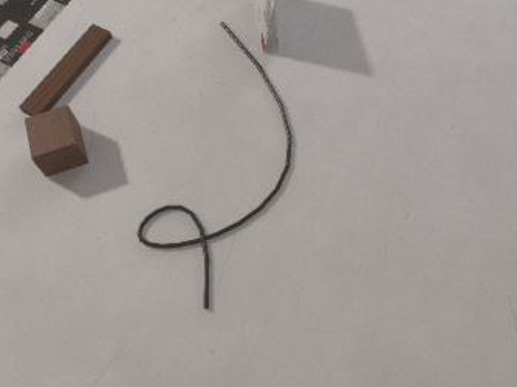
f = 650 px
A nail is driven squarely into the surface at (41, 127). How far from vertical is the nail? 0 degrees.
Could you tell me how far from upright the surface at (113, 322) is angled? 90 degrees.
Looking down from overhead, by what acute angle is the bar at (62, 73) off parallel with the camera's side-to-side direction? 60 degrees.
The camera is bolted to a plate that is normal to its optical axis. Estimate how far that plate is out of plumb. 64 degrees.
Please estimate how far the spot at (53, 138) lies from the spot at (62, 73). 0.09m.
